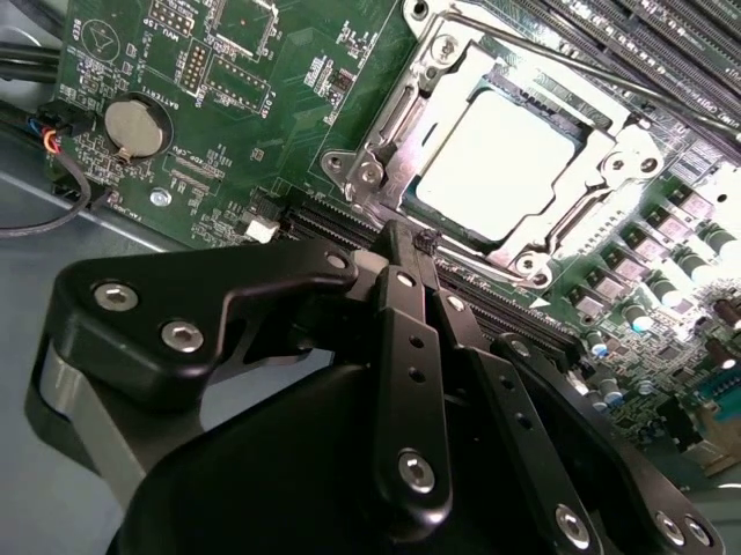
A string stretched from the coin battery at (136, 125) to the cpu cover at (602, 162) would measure sixteen centimetres.
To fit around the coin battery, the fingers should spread two centimetres.
